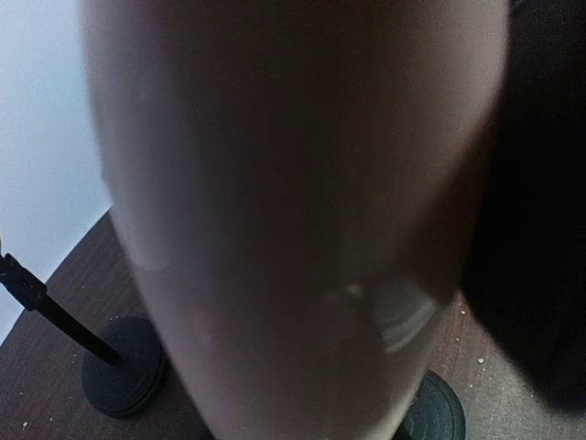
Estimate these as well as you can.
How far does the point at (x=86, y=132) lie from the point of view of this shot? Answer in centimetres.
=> 44.6
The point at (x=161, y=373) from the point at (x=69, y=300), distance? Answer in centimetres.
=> 22.8
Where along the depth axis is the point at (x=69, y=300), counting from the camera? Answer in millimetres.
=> 345
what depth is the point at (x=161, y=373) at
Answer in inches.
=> 9.6
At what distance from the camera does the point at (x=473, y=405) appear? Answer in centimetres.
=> 18.6
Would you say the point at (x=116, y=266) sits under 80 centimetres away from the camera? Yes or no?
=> Yes
